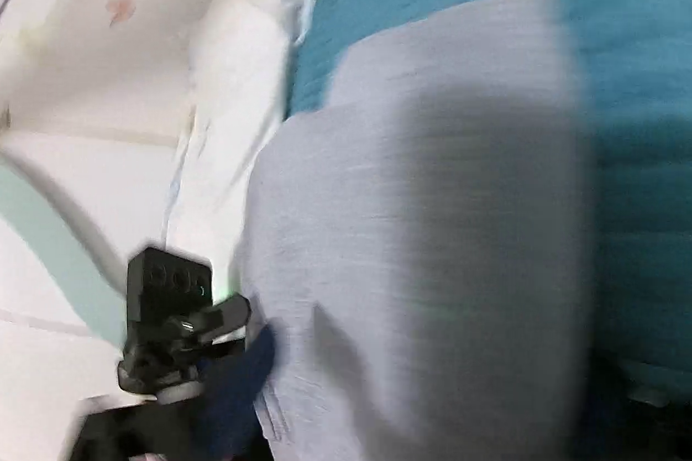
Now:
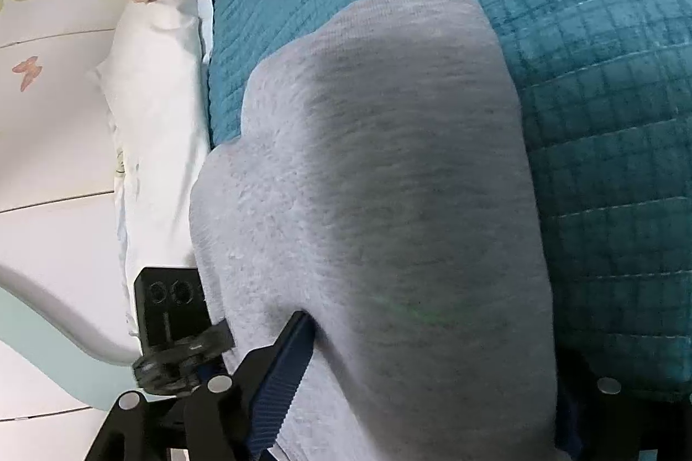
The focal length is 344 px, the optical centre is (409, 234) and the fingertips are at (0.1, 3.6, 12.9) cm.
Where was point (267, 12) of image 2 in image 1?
[366, 10]
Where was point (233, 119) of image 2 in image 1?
[312, 102]
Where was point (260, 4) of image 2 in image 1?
[360, 0]
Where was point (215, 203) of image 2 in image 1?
[276, 177]
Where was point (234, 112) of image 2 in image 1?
[314, 96]
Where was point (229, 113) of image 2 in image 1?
[309, 96]
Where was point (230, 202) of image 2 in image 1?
[291, 179]
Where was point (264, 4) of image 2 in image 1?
[365, 1]
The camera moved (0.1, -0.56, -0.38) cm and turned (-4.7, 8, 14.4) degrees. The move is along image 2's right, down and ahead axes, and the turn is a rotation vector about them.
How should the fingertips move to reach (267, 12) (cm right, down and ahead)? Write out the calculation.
Same point in image 1: (366, 10)
Lens distortion: too large to triangulate
Depth by eye ≈ 17.4 cm
Right of the camera ≈ -9.1 cm
Down from the camera ≈ -14.2 cm
Offset = (right, down, depth) − fingertips = (-9.1, -14.2, 17.4) − (0.1, 3.6, 12.9) = (-9.2, -17.8, 4.5) cm
Between the fingers? no
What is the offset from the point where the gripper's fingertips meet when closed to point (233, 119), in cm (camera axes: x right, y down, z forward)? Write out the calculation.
Same point in image 1: (312, 102)
Lens distortion: too large to triangulate
Depth by eye ≈ 23.2 cm
Right of the camera ≈ -13.7 cm
Down from the camera ≈ -8.9 cm
Offset = (right, down, depth) − fingertips = (-13.7, -8.9, 23.2) − (0.1, 3.6, 12.9) = (-13.8, -12.5, 10.3) cm
Between the fingers? no
